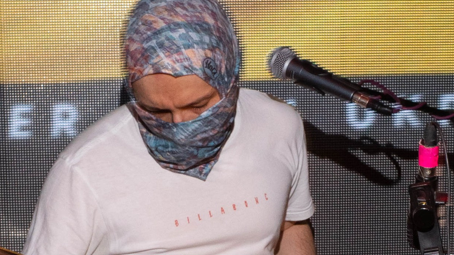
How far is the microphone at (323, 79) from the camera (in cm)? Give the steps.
Edge pixels: (272, 51), (374, 106)
True size across the line of sight: about 17.1 cm
Size in the image = sqrt((374 - 272)^2 + (106 - 51)^2) = 116 px
Focal length: about 1170 px
Depth = focal length * true size / size in the image = 1170 * 17.1 / 116 = 172.5 cm
